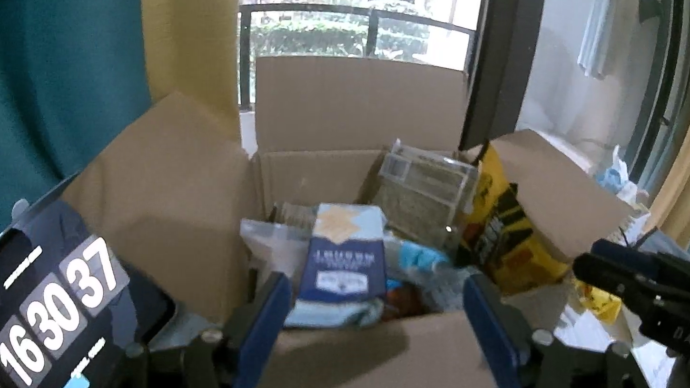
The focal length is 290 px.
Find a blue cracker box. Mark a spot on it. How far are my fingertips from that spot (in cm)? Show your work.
Where the fingertips would meet: pixel (372, 279), depth ≈ 13.1 cm
Blue cracker box: pixel (346, 253), depth ≈ 18.7 cm
Ahead = object depth − fingertip depth = 18.7 − 13.1 = 5.6 cm
Right of the fingertips ≈ -1.7 cm
Down from the fingertips ≈ -0.2 cm
Straight-line distance = √(ahead² + right² + down²) = √(5.6² + (-1.7)² + (-0.2)²) = 5.9 cm
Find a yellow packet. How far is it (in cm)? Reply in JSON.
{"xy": [501, 241], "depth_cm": 23.0}
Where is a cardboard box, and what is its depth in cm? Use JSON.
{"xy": [168, 194], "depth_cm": 15.5}
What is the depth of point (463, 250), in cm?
27.7
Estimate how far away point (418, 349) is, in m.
0.16
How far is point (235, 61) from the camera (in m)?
0.23
